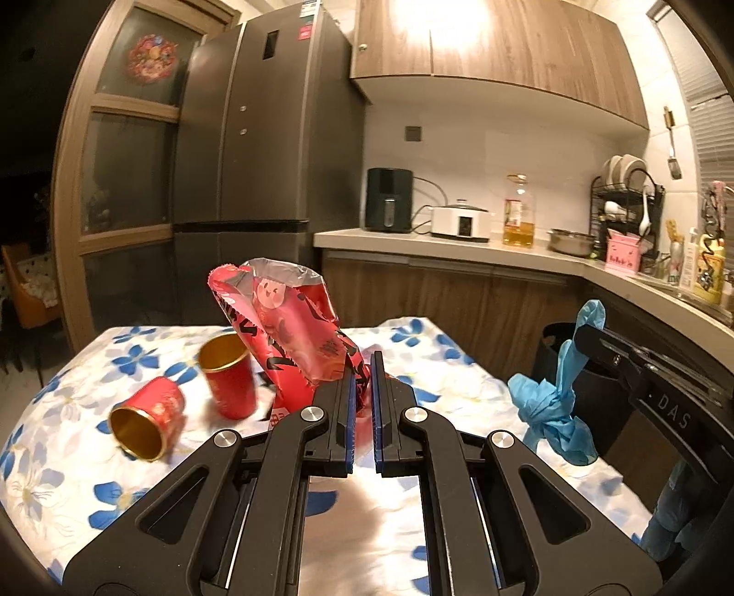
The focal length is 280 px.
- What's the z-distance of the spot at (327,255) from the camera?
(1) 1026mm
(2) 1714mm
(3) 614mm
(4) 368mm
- (1)
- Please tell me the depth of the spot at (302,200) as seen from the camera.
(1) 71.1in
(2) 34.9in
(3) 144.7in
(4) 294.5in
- (2)
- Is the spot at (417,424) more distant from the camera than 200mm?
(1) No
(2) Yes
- (1)
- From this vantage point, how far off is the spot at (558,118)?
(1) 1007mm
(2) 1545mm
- (1)
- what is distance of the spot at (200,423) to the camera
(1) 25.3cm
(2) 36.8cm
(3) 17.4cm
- (1)
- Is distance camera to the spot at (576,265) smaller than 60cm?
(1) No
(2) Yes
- (1)
